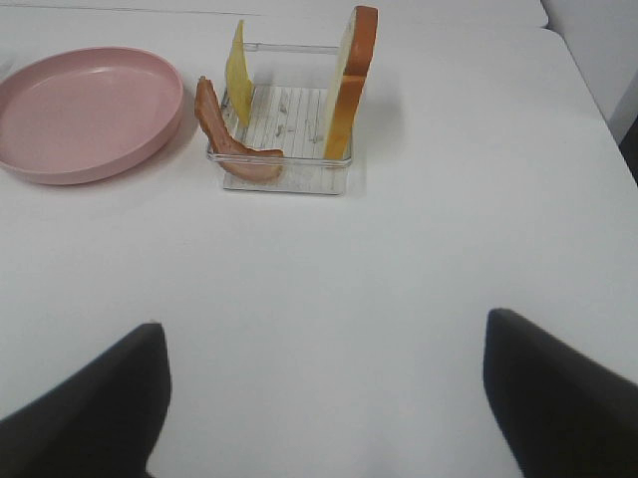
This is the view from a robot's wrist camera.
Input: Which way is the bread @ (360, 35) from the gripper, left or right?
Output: right
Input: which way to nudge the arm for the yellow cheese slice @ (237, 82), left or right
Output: left
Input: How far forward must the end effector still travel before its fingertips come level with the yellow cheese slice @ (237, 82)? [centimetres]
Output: 44.2
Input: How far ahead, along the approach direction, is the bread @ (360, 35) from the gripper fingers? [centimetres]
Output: 35.2
